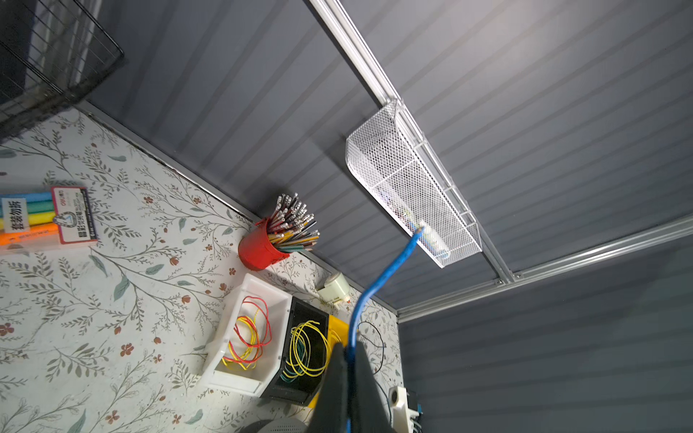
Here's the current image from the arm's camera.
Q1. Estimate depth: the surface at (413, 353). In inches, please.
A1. The camera is 38.9in from the surface at (413, 353).

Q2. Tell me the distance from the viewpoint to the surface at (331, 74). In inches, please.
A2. About 17.7in from the camera.

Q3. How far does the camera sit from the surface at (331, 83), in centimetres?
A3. Somewhere near 46.0cm.

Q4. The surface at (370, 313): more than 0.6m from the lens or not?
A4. yep

